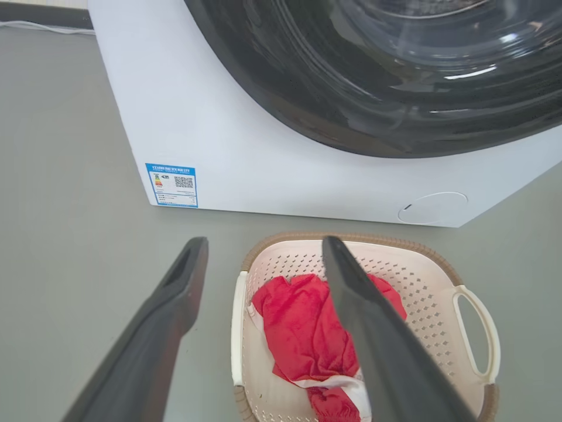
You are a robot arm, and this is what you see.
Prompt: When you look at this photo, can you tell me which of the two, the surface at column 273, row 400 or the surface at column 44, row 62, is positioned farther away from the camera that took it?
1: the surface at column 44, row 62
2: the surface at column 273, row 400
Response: 1

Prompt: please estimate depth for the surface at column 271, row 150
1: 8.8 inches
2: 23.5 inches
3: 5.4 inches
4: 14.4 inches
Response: 4

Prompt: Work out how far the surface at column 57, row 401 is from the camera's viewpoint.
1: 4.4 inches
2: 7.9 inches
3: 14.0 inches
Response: 3

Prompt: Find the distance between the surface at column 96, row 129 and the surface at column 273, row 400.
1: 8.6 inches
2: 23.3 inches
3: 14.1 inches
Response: 2

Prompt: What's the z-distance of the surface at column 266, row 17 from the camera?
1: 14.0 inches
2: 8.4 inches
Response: 2

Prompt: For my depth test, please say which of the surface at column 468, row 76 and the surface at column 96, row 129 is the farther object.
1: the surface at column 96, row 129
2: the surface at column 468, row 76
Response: 1

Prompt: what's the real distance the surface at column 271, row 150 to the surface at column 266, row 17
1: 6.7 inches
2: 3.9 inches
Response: 1

